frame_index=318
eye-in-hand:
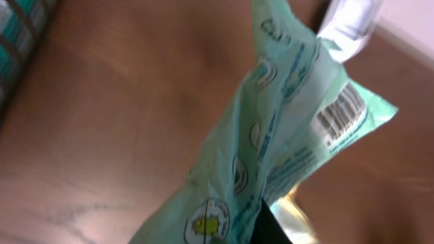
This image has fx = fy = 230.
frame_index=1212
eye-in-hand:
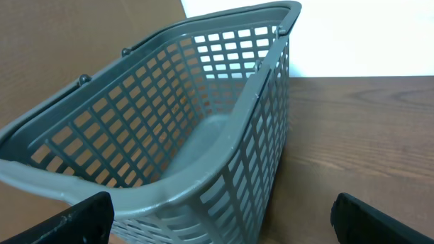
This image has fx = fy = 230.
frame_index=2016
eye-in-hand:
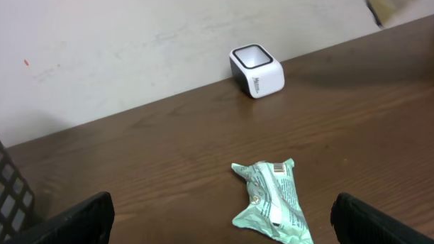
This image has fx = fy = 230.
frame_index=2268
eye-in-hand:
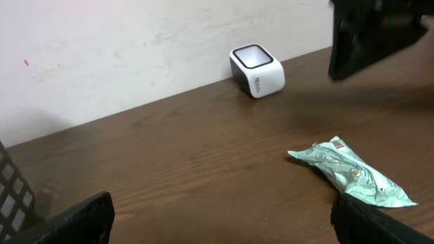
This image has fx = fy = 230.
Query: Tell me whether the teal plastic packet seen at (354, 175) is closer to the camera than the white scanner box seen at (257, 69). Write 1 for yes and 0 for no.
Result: 1
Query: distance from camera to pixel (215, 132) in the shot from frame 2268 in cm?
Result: Roughly 42.3 cm.
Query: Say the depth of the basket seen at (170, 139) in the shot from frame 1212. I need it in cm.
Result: About 50.4 cm.
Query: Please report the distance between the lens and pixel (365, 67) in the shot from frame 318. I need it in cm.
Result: The depth is 49.4 cm.
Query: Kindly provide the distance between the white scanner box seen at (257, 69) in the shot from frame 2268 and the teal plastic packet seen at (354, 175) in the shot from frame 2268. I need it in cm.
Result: 28.2 cm or so.
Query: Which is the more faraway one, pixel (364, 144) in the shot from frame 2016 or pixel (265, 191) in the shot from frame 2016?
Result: Looks like pixel (364, 144) in the shot from frame 2016.
